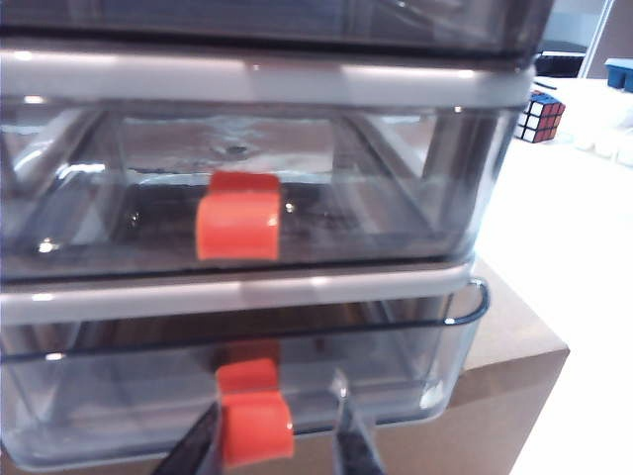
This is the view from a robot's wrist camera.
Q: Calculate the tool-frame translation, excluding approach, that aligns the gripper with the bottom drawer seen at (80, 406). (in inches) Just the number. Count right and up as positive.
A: -2.3, -0.9
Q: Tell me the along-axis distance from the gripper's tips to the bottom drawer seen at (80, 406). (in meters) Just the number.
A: 0.021
